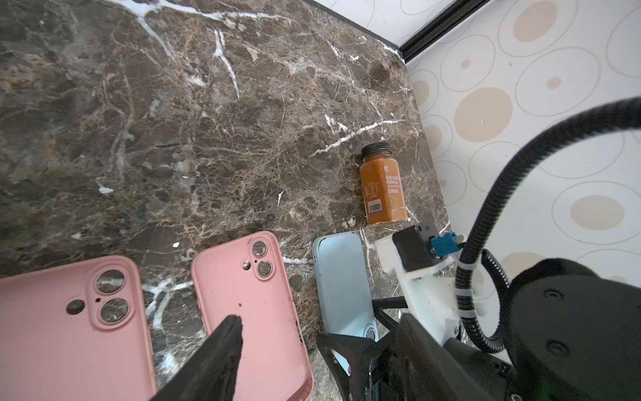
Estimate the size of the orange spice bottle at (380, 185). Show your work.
Real span ~ 10.4 cm
Endpoints: (373, 143), (388, 223)
Span in the image = sqrt((388 - 373)**2 + (223 - 143)**2) = 81 px
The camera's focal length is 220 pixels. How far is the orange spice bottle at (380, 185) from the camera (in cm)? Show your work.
Distance from the camera = focal length * real span / span in the image = 220 * 10.4 / 81 = 28.2 cm
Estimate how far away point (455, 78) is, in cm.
51.0
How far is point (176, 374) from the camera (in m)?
0.065
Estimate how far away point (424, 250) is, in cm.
17.3
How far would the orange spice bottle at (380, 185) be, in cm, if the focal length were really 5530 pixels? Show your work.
Distance from the camera = focal length * real span / span in the image = 5530 * 10.4 / 81 = 710.0 cm
